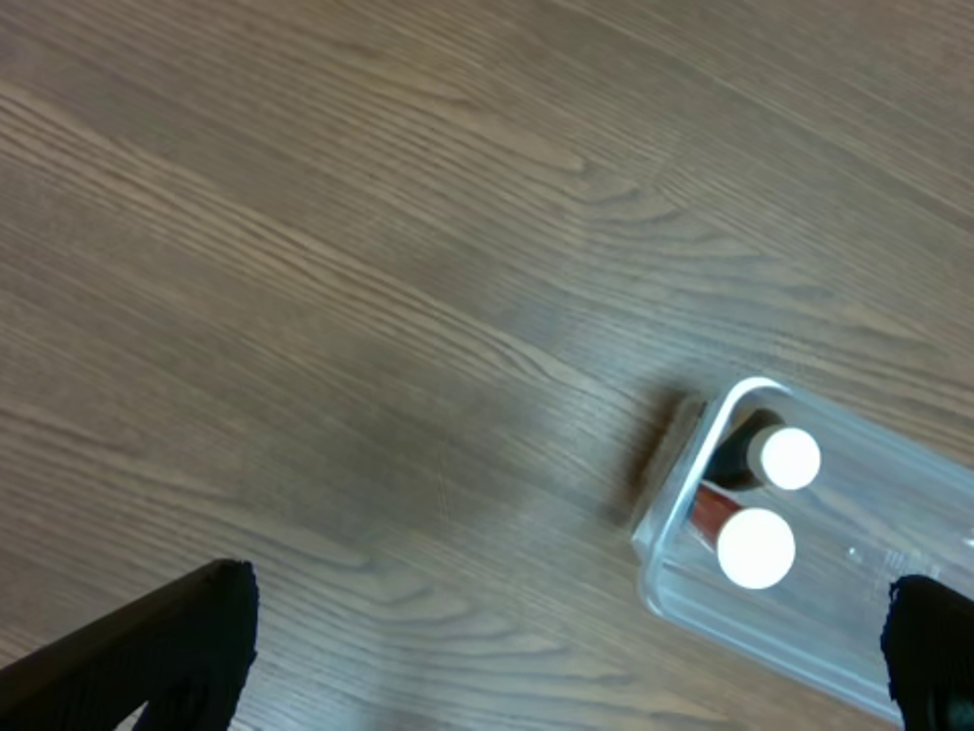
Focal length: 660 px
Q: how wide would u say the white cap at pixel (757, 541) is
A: 3.4cm
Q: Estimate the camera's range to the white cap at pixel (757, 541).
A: 28.4cm
